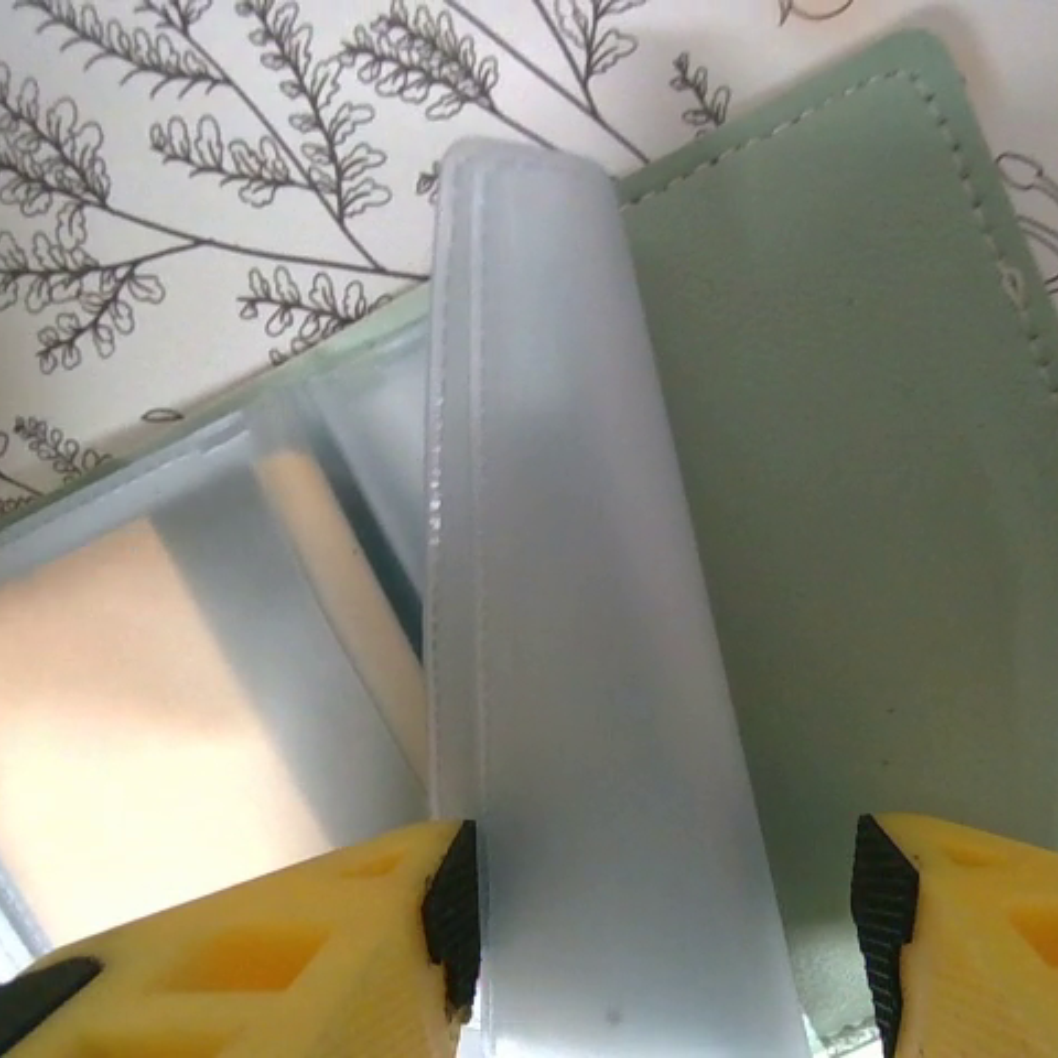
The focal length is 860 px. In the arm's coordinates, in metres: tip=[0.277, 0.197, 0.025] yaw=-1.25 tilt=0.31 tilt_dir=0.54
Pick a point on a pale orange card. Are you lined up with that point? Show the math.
Pale orange card: at (126, 706)
Where the gripper would land: (672, 856)
Offset right in the image ~ -0.067 m
Offset up in the image ~ 0.013 m
Image right, in the arm's axes = (cos(yaw), sin(yaw)) = (cos(-1.25), sin(-1.25)) = (0.315, -0.949)
Image up, in the arm's axes = (-sin(yaw), cos(yaw)) = (0.949, 0.315)
Move = offset right * image right + offset up * image up = -0.067 * (0.315, -0.949) + 0.013 * (0.949, 0.315) = (-0.009, 0.068) m
Target = tip + move = (0.277, 0.197) + (-0.009, 0.068) = (0.268, 0.265) m
Distance to move = sqrt((-0.009)**2 + 0.068**2) = 0.069 m
Lined up (within 0.02 m)? 0.069 >= 0.02, so no
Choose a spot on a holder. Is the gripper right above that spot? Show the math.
Holder: at (898, 441)
Where the gripper would land: (672, 856)
Offset right in the image ~ 0.025 m
Offset up in the image ~ 0.044 m
Image right, in the arm's axes = (cos(yaw), sin(yaw)) = (cos(-1.25), sin(-1.25)) = (0.315, -0.949)
Image up, in the arm's axes = (-sin(yaw), cos(yaw)) = (0.949, 0.315)
Move = offset right * image right + offset up * image up = 0.025 * (0.315, -0.949) + 0.044 * (0.949, 0.315) = (0.050, -0.010) m
Target = tip + move = (0.277, 0.197) + (0.050, -0.010) = (0.327, 0.187) m
Distance to move = sqrt(0.050**2 + (-0.010)**2) = 0.051 m
Lined up (within 0.02 m)? 0.051 >= 0.02, so no
